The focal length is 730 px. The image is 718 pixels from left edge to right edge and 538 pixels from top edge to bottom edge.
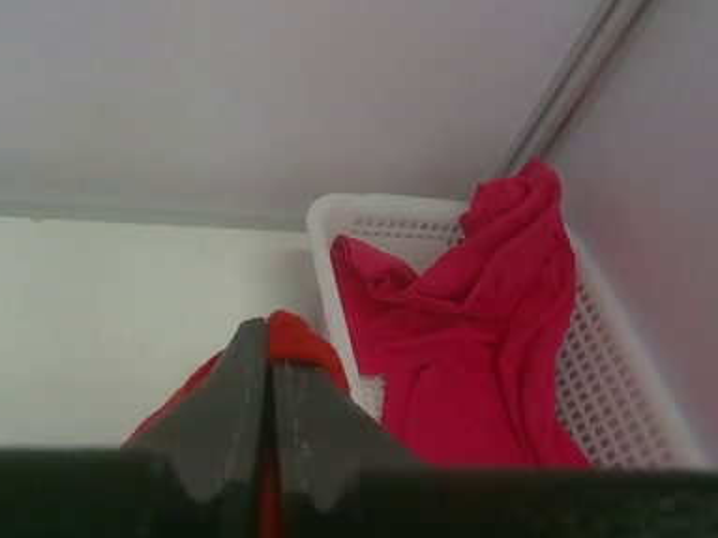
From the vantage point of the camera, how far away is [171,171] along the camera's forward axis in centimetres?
66.8

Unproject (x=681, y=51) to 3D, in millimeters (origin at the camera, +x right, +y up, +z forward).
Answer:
(249, 170, 594)

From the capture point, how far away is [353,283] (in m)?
0.609

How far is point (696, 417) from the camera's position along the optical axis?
574 millimetres

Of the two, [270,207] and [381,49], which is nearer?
[381,49]

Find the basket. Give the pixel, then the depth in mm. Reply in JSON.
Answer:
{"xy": [617, 398], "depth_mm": 619}

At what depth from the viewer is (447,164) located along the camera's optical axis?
29.65 inches

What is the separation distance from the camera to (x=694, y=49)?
0.583 meters

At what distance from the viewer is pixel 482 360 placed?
67.2cm

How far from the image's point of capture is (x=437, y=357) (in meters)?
0.654

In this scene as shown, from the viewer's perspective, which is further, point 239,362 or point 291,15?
point 291,15

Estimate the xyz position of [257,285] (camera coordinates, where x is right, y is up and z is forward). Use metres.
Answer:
(-0.093, -0.015, 0.661)

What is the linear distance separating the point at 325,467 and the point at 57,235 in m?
0.609

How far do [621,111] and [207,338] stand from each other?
15.91 inches

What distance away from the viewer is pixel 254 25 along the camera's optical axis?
22.53 inches

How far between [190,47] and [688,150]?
39.6 cm

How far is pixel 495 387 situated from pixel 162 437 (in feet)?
1.966

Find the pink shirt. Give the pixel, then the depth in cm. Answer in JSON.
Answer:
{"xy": [477, 332], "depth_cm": 67.5}

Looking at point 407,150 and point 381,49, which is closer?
point 381,49
